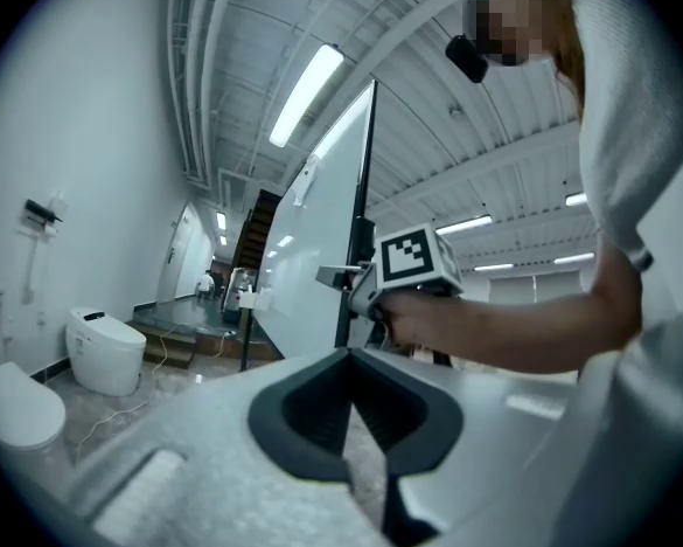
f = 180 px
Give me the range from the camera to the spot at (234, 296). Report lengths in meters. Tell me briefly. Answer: The camera sees the spot at (234, 296) at a depth of 2.939 meters.
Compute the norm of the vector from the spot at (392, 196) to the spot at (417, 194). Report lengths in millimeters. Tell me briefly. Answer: Going straight from the spot at (392, 196) to the spot at (417, 194) covers 440 millimeters.
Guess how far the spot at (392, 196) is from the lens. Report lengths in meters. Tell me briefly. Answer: The range from the camera to the spot at (392, 196) is 2.592 meters.
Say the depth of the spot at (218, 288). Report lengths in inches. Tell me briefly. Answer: Along the camera's viewing axis, the spot at (218, 288) is 153.9 inches out.
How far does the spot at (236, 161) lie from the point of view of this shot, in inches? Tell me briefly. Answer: Relative to the camera, the spot at (236, 161) sits at a depth of 84.7 inches.
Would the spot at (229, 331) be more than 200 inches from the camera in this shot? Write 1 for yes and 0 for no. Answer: 0
